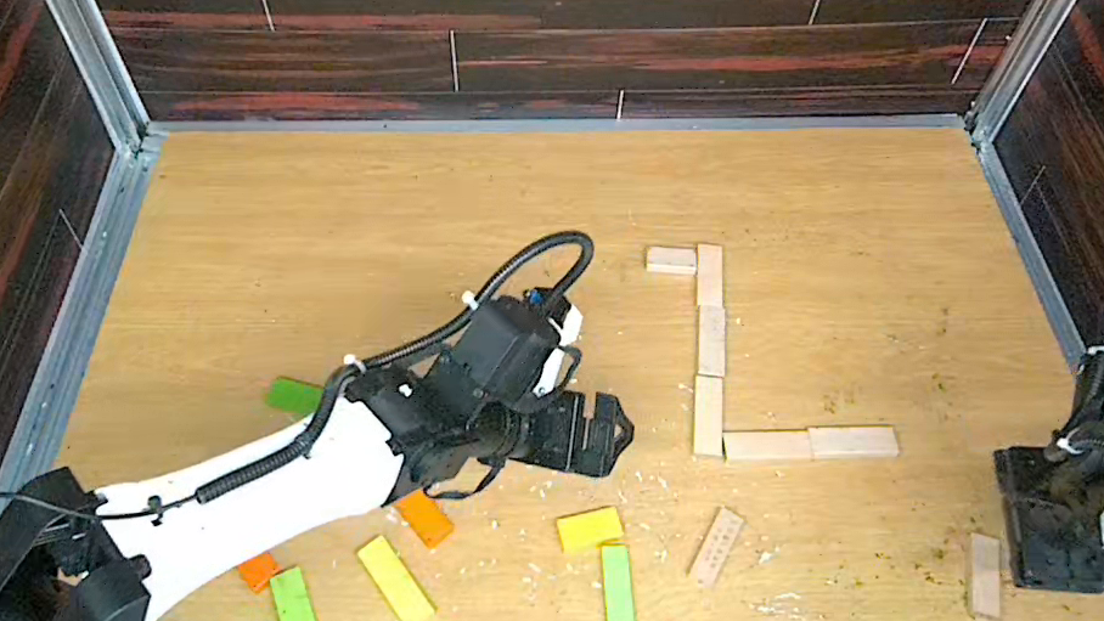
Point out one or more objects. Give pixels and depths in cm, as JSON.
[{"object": "natural wood block body", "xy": [709, 389], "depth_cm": 96.0}, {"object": "natural wood block neck", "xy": [711, 328], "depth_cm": 100.6}, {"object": "short yellow block", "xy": [593, 529], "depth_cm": 86.6}, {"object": "natural wood block diagonal", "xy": [762, 445], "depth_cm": 91.5}, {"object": "natural wood block printed", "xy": [719, 546], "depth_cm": 85.2}, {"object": "yellow block", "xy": [386, 566], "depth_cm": 84.4}]
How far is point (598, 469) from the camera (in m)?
0.71
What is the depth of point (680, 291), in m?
1.04
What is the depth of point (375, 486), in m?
0.56
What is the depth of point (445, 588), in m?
0.84
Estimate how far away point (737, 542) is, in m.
0.86
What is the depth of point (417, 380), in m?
0.63
